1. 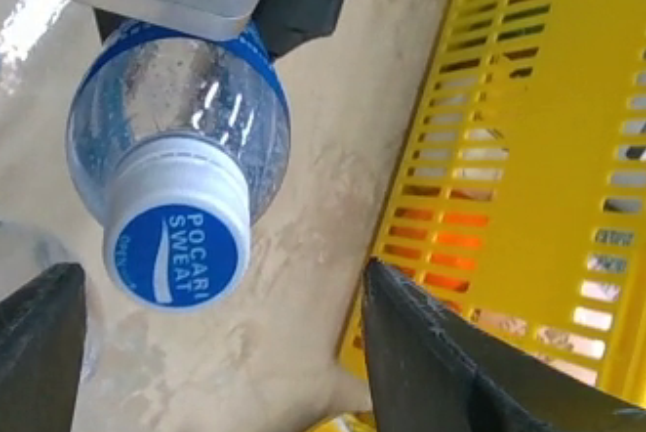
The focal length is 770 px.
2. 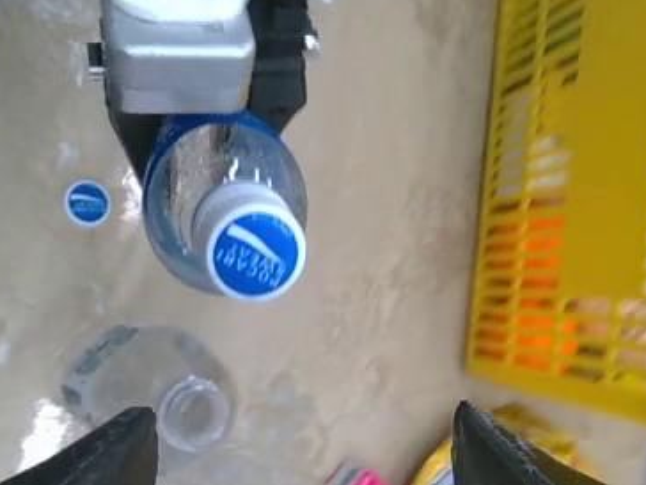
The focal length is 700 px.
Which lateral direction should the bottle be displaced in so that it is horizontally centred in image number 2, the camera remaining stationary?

Right.

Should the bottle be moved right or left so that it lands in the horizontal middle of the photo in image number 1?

Right.

